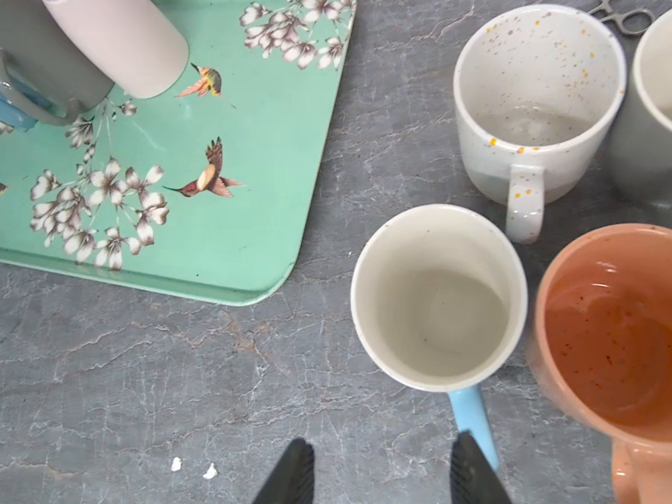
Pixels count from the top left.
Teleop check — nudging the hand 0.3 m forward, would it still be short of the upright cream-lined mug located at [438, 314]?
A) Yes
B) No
B
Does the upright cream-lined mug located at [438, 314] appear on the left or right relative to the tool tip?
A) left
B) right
B
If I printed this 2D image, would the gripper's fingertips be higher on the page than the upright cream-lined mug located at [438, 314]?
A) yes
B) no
B
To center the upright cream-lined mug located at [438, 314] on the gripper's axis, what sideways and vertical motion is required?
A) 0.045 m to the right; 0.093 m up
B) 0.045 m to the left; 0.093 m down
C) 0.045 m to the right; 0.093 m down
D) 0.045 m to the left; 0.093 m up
C
